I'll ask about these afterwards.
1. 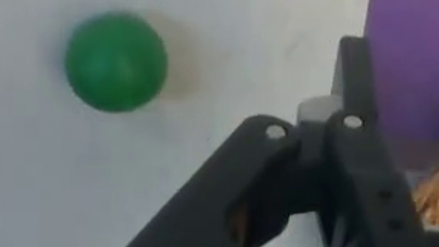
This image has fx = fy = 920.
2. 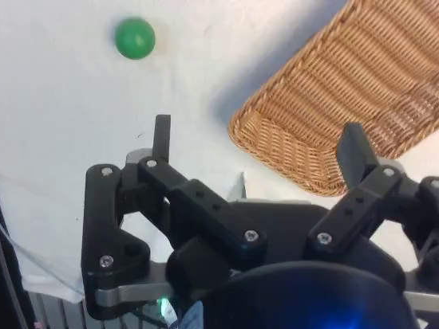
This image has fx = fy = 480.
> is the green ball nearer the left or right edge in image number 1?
left
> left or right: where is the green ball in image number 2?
left
